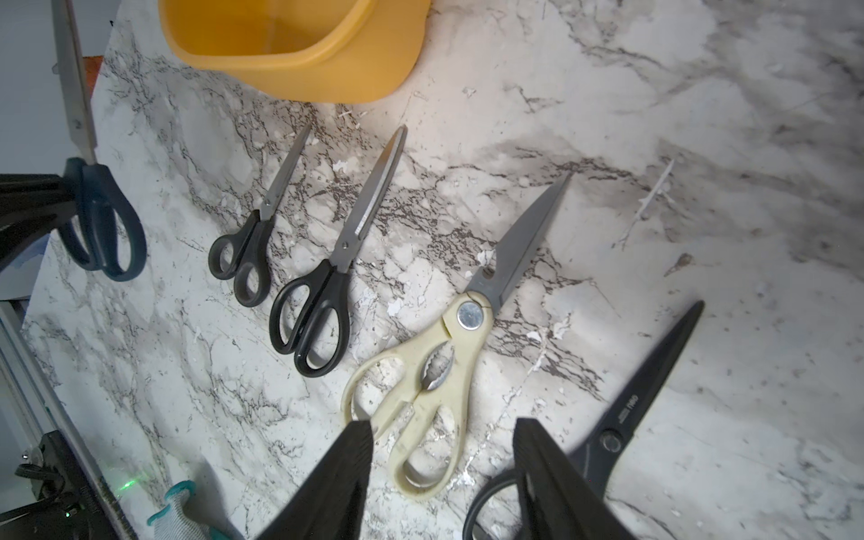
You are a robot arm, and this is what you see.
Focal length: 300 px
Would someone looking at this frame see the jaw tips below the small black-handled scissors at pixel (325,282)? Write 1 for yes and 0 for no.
1
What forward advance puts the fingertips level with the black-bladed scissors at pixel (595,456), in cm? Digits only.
3.2
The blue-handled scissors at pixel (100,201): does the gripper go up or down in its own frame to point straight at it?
up
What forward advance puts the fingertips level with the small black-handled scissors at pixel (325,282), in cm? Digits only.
11.3
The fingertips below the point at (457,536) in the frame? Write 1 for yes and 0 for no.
0
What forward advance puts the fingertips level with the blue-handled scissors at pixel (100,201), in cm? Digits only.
10.7
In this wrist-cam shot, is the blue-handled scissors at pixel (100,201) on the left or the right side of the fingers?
left
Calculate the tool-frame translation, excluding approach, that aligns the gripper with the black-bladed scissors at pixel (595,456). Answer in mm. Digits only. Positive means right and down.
79, 55
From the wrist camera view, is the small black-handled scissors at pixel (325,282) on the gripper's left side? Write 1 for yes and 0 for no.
1
